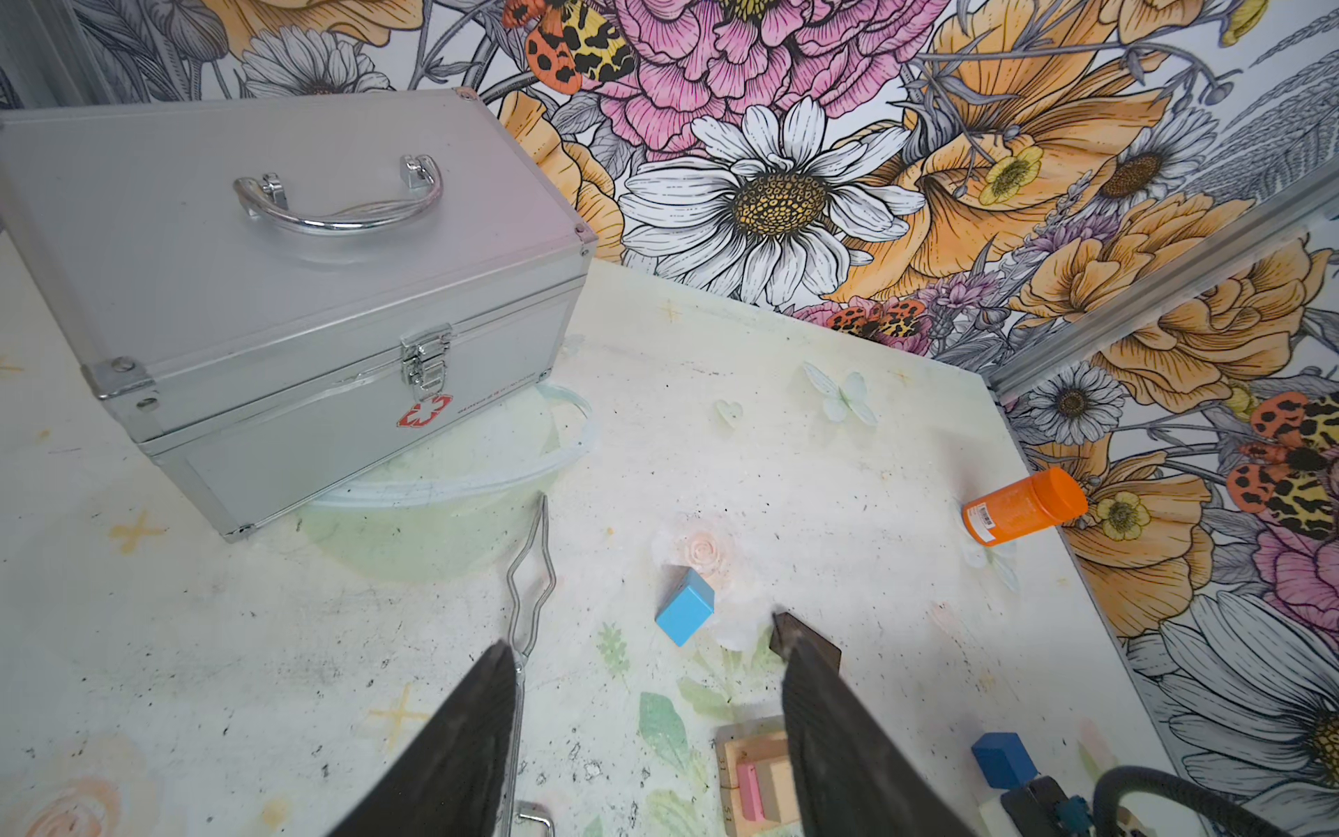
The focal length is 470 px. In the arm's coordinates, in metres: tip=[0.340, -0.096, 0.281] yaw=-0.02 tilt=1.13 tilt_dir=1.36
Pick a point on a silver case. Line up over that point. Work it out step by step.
Silver case: at (290, 290)
Where the gripper would land: (486, 740)
Gap right in the image ≈ -0.138 m
Gap up in the image ≈ 0.155 m
Image right, in the arm's axes = (cos(yaw), sin(yaw)) = (cos(-0.02), sin(-0.02)) = (1.000, -0.020)
Image up, in the arm's axes = (-sin(yaw), cos(yaw)) = (0.020, 1.000)
Move = gap right · image right + gap up · image up = -0.138 · (1.000, -0.020) + 0.155 · (0.020, 1.000) = (-0.135, 0.158) m
New position = tip + move = (0.340, -0.096) + (-0.135, 0.158) = (0.205, 0.062) m
Length of the move = √((-0.135)² + 0.158²) = 0.208 m
Lined up already (within 0.02 m)? 0.208 ≥ 0.02, so no
